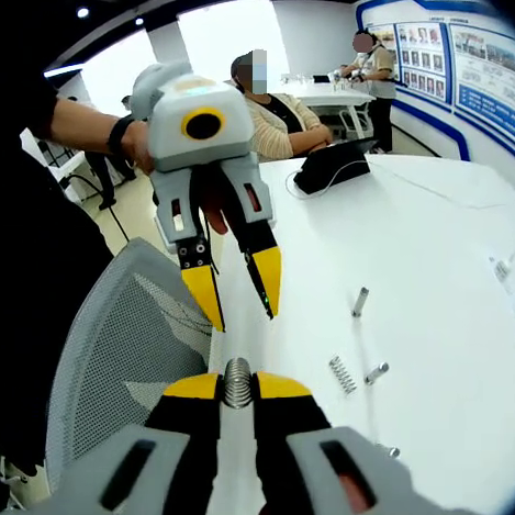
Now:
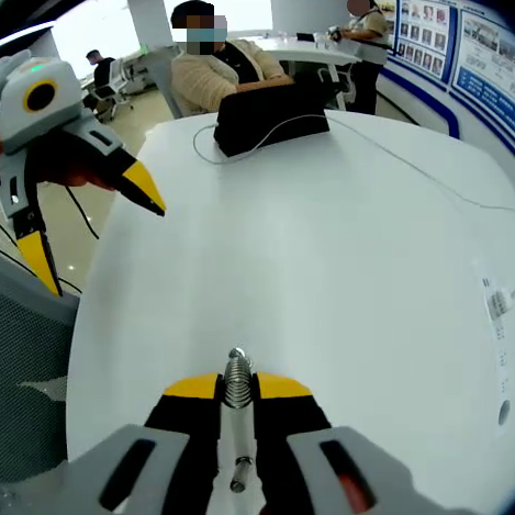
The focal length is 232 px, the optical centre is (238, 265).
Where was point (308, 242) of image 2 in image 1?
[374, 245]
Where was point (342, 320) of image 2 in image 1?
[403, 286]
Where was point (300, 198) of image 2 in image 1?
[363, 220]
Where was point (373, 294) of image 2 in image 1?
[417, 272]
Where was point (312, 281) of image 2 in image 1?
[382, 267]
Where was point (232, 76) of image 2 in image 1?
[282, 126]
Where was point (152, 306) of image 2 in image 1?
[284, 289]
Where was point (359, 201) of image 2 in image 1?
[399, 220]
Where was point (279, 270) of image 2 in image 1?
[362, 262]
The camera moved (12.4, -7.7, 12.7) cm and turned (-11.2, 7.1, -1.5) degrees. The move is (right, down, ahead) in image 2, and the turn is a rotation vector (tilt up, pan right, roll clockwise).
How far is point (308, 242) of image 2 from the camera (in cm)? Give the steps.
In image 1: (374, 245)
Lens distortion: too large to triangulate
Estimated depth ≈ 26.3 cm
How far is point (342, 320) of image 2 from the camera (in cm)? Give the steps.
In image 1: (403, 286)
Lens distortion: too large to triangulate
Estimated depth ≈ 21.3 cm
